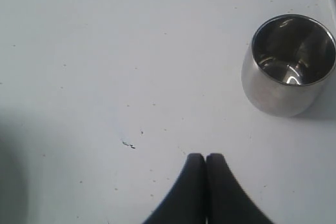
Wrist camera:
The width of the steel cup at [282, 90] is 6.5 cm.
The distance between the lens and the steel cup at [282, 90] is 24.9 cm.
